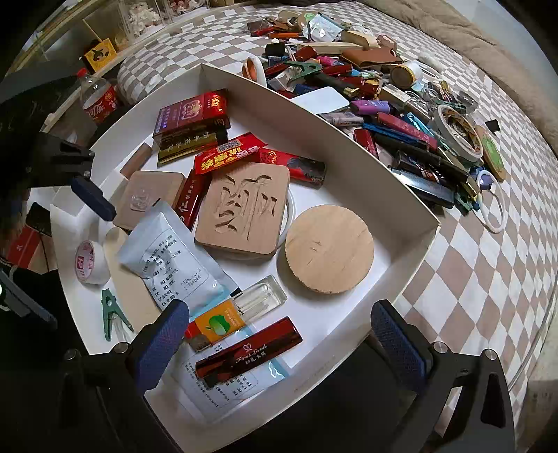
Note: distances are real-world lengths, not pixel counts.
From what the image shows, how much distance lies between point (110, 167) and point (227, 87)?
18.2cm

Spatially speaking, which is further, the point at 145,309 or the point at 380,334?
the point at 145,309

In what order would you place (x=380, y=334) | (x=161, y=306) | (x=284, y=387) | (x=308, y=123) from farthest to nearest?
1. (x=308, y=123)
2. (x=161, y=306)
3. (x=284, y=387)
4. (x=380, y=334)

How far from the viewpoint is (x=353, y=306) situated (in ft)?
0.52

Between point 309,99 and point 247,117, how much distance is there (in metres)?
0.07

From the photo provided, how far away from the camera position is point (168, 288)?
14.6cm

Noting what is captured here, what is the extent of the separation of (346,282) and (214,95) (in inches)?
9.44

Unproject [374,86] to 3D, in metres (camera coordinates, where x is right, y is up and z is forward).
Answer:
(0.126, 0.208, 0.217)

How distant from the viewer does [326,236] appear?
6.12 inches

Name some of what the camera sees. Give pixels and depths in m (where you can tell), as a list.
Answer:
- cola bottle (99, 98)
- checkered cloth (488, 279)
- red lighter case (249, 352): 0.137 m
- wooden disc (330, 249): 0.153 m
- yellow carton (99, 54)
- white box (314, 117): 0.155 m

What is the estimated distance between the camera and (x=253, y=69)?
0.662ft

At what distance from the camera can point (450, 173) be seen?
165 millimetres

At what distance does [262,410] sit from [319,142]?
8.30 inches

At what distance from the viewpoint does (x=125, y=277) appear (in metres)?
0.16

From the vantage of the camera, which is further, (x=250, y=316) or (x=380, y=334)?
(x=250, y=316)

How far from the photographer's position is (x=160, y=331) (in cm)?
7.6

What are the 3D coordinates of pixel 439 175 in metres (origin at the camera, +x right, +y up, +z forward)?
(0.167, 0.068, 0.175)

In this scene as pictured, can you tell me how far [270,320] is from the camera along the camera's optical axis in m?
0.16
